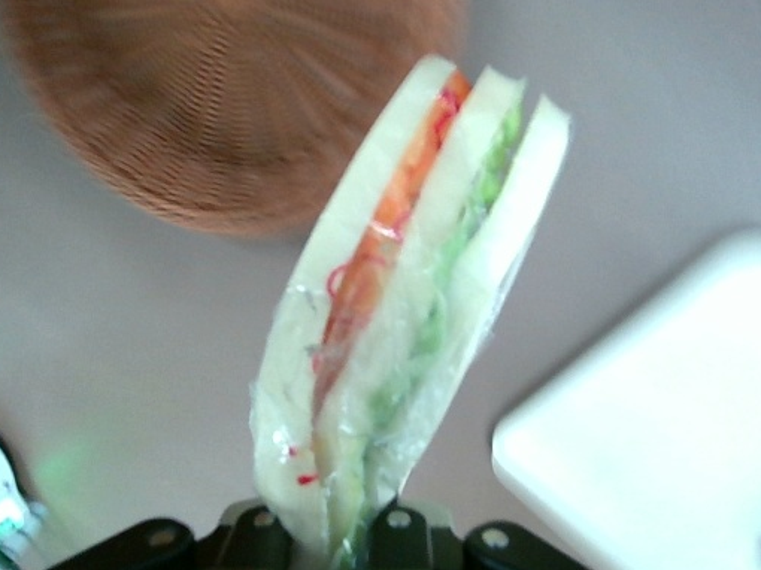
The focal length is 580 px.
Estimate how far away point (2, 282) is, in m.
0.514
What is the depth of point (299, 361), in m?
0.122
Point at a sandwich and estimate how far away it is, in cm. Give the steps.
Position in the image: (400, 282)
Opposite edges: (282, 524), (500, 74)
Size in the image = √((500 - 282)² + (524 - 74)²) = 500 px
Real size ≈ 11.5 cm
Depth = focal length · real size / size in the image = 580 · 11.5 / 500 = 13.3 cm
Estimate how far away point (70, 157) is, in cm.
45.5
